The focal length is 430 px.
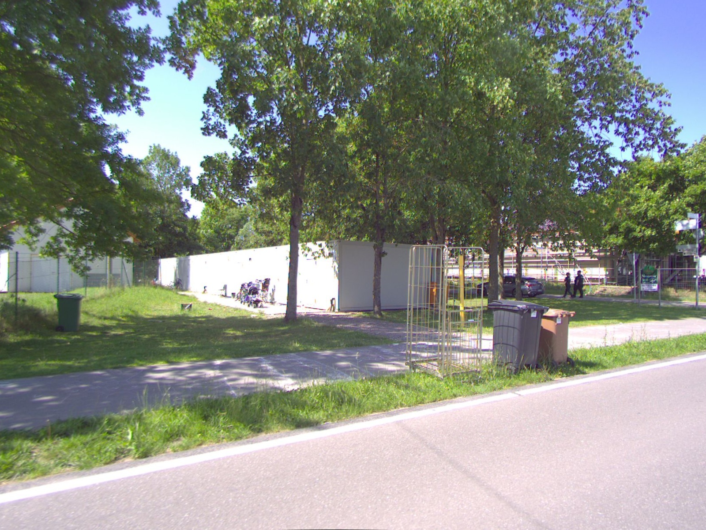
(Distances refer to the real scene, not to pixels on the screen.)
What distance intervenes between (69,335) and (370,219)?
962cm

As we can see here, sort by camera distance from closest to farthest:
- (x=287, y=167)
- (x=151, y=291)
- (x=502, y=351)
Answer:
(x=502, y=351) < (x=287, y=167) < (x=151, y=291)

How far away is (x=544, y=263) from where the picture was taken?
1607 inches

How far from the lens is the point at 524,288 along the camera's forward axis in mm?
28306

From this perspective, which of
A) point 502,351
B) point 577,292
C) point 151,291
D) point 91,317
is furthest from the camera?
point 577,292

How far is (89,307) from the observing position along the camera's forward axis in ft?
51.1

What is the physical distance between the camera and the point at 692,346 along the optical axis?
8.77 m

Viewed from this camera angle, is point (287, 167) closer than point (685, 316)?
Yes

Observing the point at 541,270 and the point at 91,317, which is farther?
the point at 541,270

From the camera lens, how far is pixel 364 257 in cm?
1913

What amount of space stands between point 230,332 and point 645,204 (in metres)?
28.9

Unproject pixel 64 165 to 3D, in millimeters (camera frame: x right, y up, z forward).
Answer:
(-8075, 2673, 11845)

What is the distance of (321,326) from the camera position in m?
11.5

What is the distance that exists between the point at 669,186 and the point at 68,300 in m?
34.8

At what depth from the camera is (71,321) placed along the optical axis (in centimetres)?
1220

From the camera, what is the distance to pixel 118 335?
420 inches

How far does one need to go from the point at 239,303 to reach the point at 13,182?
38.8ft

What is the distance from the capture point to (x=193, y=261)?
3535 cm

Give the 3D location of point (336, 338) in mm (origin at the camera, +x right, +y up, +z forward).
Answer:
(-376, -1531, 9333)

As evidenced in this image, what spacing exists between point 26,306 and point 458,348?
39.6ft

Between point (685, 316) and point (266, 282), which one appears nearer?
point (685, 316)

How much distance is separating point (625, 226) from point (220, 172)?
28377mm

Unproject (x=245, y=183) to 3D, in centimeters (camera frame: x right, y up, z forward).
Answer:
(-329, 239, 1310)
